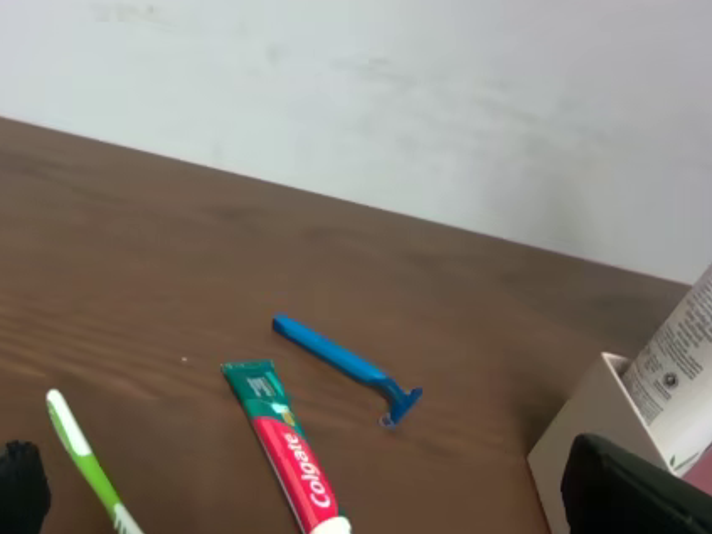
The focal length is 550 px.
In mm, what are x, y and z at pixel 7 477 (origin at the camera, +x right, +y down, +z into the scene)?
(-53, 32, 78)

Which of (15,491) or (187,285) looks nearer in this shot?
(15,491)

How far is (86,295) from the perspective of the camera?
1.176 feet

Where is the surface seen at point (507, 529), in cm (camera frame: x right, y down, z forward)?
(8.3, 14.5, 31.0)

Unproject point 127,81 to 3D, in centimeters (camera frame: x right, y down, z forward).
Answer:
(-23.6, -19.1, 54.0)

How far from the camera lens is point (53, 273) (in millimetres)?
365

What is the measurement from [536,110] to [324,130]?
219mm

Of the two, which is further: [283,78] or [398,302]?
[283,78]

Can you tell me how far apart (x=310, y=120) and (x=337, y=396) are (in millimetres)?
327

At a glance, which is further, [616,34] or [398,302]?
[616,34]

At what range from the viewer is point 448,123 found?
588 mm

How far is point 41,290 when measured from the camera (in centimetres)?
34.7

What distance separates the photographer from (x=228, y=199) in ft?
1.783

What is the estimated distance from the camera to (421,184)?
0.622m

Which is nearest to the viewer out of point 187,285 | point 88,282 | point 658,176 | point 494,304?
point 88,282

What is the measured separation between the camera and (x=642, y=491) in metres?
0.079

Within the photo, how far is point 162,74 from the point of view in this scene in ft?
1.771

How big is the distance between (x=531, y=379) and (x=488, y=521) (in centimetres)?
15.4

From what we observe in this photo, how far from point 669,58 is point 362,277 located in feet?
1.221

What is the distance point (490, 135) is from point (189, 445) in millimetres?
453

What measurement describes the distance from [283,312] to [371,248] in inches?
6.31

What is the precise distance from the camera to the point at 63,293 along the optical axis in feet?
1.156

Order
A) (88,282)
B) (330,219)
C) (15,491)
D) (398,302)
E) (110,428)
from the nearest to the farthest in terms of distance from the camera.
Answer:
(15,491)
(110,428)
(88,282)
(398,302)
(330,219)
